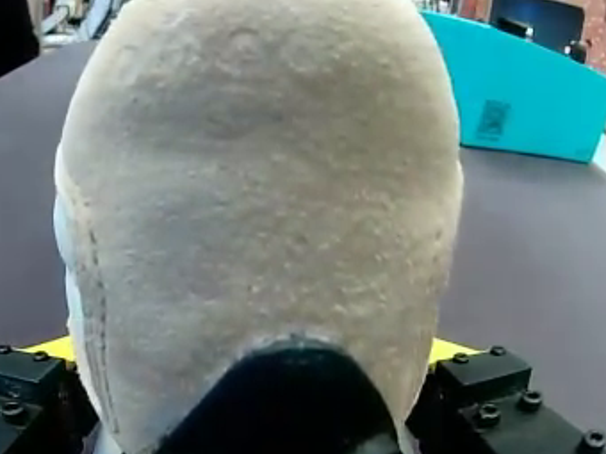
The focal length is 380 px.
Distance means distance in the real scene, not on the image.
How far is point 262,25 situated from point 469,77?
1.311ft

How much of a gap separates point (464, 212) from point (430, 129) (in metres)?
0.24

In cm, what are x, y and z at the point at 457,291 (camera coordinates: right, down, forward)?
(8.8, 3.7, 20.0)

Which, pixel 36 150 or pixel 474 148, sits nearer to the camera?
pixel 36 150

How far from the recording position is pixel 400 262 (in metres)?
0.06

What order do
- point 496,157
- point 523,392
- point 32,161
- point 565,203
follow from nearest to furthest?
point 523,392 → point 32,161 → point 565,203 → point 496,157

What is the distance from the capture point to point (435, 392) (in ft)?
0.27

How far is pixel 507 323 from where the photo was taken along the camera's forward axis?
0.598 feet

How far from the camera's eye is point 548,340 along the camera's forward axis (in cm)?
17.3

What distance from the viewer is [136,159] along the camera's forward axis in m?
0.05

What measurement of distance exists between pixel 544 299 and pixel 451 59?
30.9cm

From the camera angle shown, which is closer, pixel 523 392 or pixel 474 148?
pixel 523 392

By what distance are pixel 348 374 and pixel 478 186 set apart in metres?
0.31

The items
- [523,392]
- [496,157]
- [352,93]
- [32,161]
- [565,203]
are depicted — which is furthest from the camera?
[496,157]

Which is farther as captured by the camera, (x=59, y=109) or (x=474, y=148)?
(x=474, y=148)

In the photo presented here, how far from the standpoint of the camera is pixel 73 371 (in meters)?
0.07

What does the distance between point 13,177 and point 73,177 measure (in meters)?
0.24

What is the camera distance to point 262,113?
2.01 inches

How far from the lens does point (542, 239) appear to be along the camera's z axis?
0.855 feet

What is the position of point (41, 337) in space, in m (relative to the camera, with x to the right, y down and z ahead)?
(-0.110, 0.051, 0.128)

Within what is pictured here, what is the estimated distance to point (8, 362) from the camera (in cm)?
6.3

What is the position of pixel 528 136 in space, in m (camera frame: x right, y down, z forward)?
(0.293, -0.107, 0.409)

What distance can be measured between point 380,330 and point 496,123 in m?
0.42
